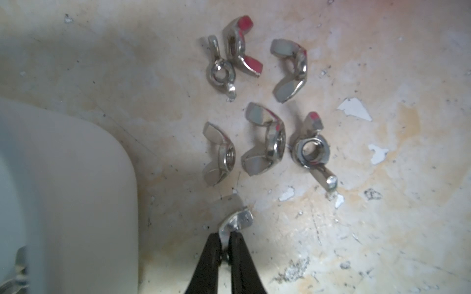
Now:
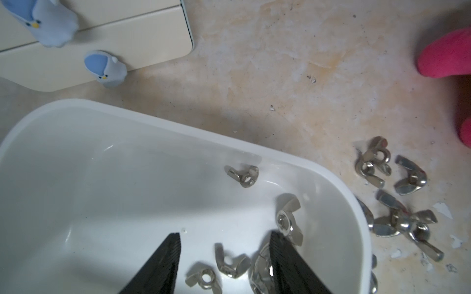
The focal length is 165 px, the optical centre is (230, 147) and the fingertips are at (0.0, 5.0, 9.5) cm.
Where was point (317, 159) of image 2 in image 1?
[148, 82]
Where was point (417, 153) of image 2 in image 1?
[307, 28]
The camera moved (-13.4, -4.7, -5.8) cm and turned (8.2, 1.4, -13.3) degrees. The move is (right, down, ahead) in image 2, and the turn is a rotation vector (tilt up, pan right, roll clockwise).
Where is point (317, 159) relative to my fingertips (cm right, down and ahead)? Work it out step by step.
Match in image 1: (148, 82)
Lens distortion: small
With the camera's turn undone = (148, 82) rotated by (-8.2, -1.4, 13.3) degrees = (161, 91)
Shift in x = 161 - 317 = -156 px
Pixels from centre = 161 - 230 = -69 px
Depth = (focal length * move right - pixels from centre * move ahead) / shift = (165 * (-13.4) - (-69) * (-5.8)) / (-156) = (-2211 - 400.2) / (-156) = -2611.2 / (-156) = 16.7 cm
Right of the camera = (x - centre x) * depth / focal length = (317 - 230) * 16.7 / 165 = 8.8 cm
Down from the camera = (y - centre y) * depth / focal length = (159 - 147) * 16.7 / 165 = 1.2 cm
From the fingertips = (right, down, depth) - fingertips = (8.8, 1.2, 16.7) - (0.0, 5.0, 9.5) = (8.8, -3.8, 7.2) cm
Between the fingers? no
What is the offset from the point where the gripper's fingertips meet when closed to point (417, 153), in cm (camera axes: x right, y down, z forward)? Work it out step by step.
Match in image 1: (307, 28)
Lens distortion: small
With the camera's turn undone = (307, 28) rotated by (-8.2, -1.4, 13.3) degrees = (317, 80)
Shift in x = 317 - 417 = -100 px
Pixels from centre = 317 - 230 = 87 px
Depth = (focal length * move right - pixels from centre * move ahead) / shift = (165 * (-13.4) - 87 * (-5.8)) / (-100) = (-2211 - (-504.6)) / (-100) = -1706.4 / (-100) = 17.1 cm
Right of the camera ≈ 19.6 cm
Down from the camera ≈ 0.6 cm
From the fingertips = (right, down, depth) - fingertips = (19.6, 0.6, 17.1) - (0.0, 5.0, 9.5) = (19.6, -4.4, 7.6) cm
Between the fingers? no
